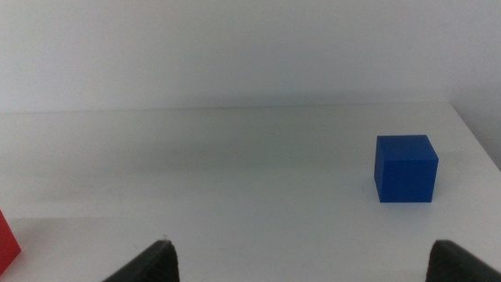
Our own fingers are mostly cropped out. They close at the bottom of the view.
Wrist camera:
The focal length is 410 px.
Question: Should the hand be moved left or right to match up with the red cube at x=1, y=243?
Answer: left

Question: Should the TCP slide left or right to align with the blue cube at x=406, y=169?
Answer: right

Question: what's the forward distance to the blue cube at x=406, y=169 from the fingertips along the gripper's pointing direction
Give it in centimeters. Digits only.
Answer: 26.5

